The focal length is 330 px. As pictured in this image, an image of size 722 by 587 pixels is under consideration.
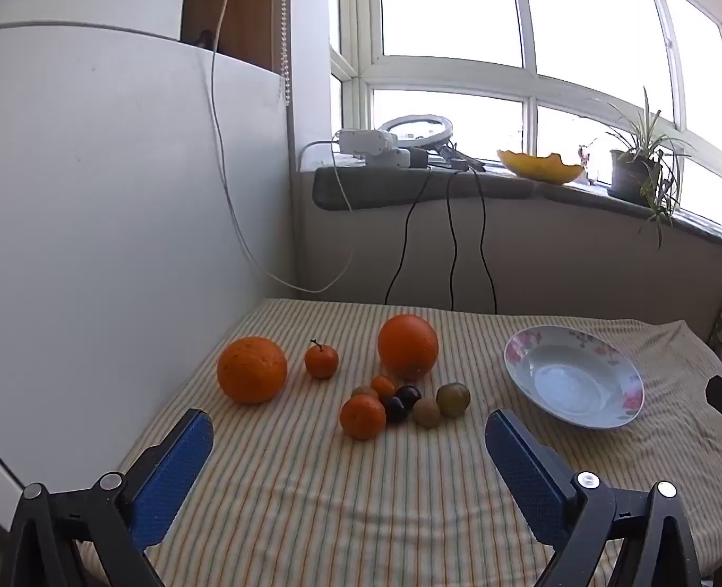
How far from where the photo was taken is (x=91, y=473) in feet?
0.586

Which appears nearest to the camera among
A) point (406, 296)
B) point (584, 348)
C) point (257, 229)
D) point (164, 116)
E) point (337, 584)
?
point (337, 584)

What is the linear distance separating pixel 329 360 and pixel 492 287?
1.385 feet

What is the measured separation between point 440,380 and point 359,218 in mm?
370

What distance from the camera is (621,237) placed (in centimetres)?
52.3

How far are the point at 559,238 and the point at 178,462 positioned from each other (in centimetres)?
67.5

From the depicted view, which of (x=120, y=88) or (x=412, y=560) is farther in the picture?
(x=120, y=88)

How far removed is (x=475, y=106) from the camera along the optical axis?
114.0 centimetres

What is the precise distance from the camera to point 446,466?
23.2cm

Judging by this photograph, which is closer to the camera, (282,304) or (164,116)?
(164,116)

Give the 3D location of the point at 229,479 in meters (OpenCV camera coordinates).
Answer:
(-0.105, 0.148, 0.216)

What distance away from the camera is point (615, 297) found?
573mm

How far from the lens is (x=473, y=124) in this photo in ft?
3.857

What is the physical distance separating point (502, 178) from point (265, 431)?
21.99 inches

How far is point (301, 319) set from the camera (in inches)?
18.05

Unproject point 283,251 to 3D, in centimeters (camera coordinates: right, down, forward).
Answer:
(-14.7, -8.2, 60.4)

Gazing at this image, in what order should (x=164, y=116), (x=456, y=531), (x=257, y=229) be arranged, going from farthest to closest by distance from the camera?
(x=257, y=229)
(x=164, y=116)
(x=456, y=531)

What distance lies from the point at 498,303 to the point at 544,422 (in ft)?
1.312

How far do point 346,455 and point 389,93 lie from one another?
4.457 ft

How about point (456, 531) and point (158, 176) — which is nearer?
point (456, 531)

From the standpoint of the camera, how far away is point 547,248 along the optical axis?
568 mm

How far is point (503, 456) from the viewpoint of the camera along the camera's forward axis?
86 millimetres

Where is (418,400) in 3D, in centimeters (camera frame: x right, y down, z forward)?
(5.5, 10.1, 29.8)
